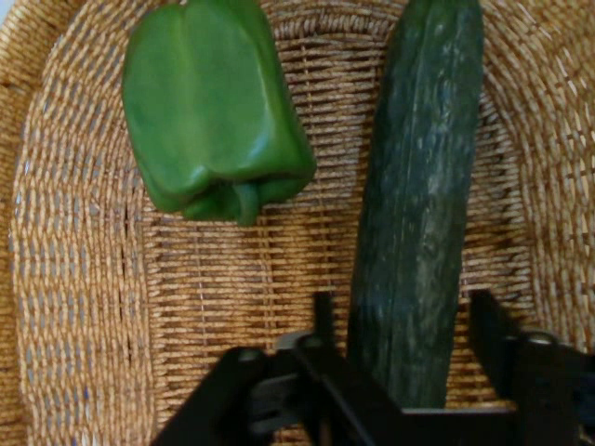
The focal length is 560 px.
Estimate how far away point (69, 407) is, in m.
0.250
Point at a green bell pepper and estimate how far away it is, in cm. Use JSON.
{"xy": [209, 111], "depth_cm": 20.1}
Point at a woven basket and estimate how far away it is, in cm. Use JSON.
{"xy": [93, 278], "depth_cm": 26.1}
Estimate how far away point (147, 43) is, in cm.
21.0
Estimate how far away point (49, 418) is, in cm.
24.4
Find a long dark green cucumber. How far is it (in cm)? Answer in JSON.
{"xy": [418, 186], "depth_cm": 19.7}
